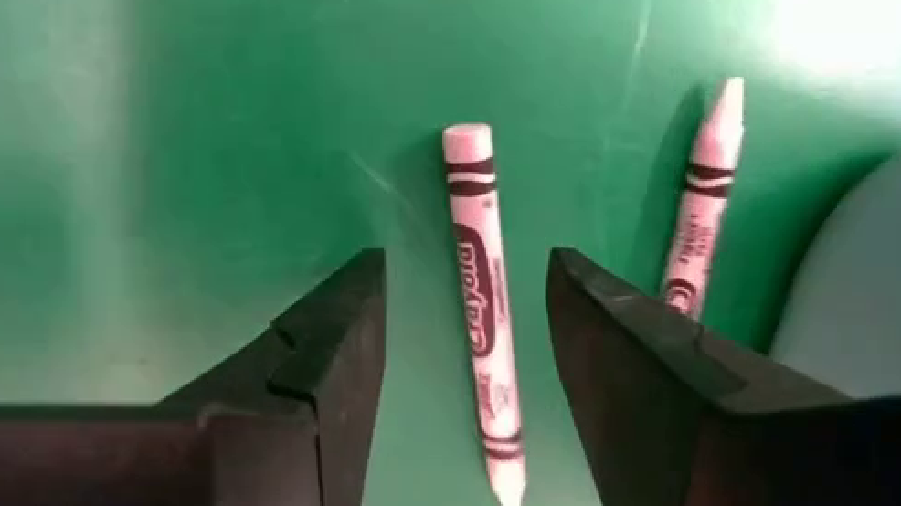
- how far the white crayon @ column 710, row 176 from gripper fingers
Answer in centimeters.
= 6.1
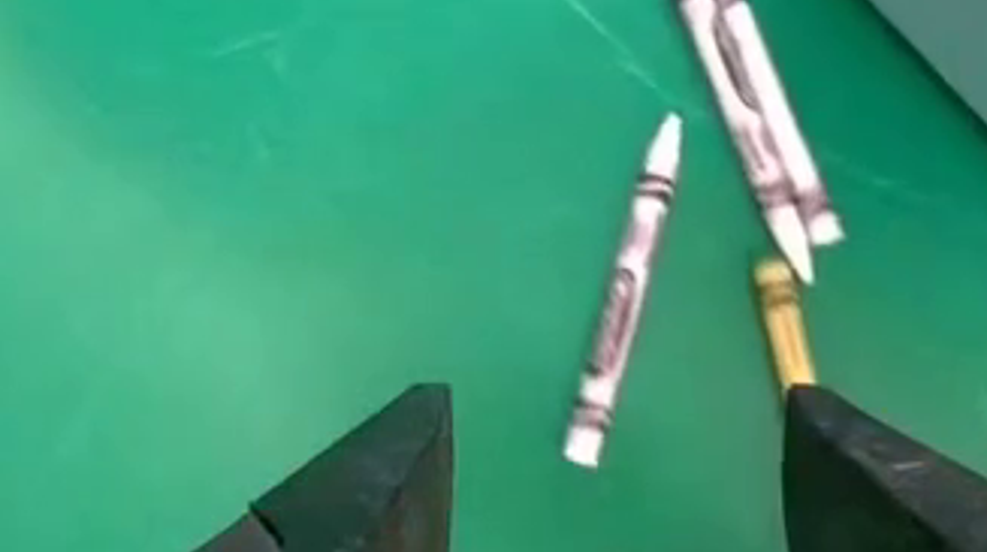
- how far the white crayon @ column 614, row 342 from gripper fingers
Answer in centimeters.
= 14.1
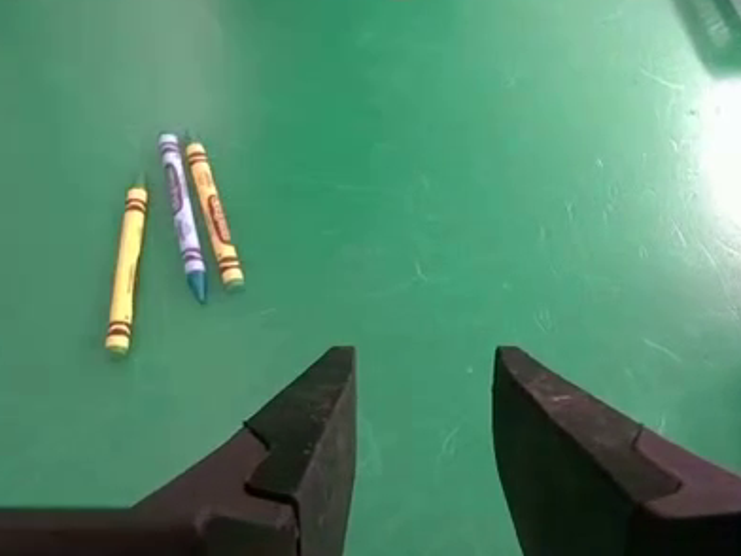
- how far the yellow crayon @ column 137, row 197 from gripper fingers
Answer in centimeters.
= 21.2
